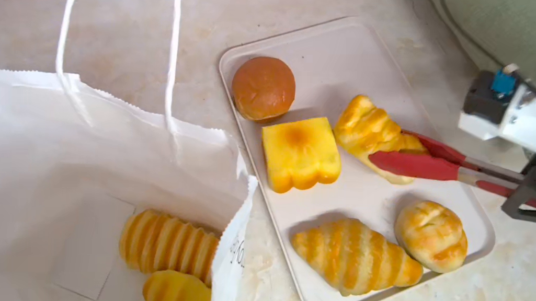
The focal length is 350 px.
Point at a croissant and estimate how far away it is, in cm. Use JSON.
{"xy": [360, 263], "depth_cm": 38.9}
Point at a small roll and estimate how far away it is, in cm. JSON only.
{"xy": [429, 226], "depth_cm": 41.0}
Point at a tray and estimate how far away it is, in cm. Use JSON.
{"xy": [335, 54], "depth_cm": 57.2}
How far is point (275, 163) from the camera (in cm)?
43.9
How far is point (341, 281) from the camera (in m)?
0.395
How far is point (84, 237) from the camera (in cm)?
44.2
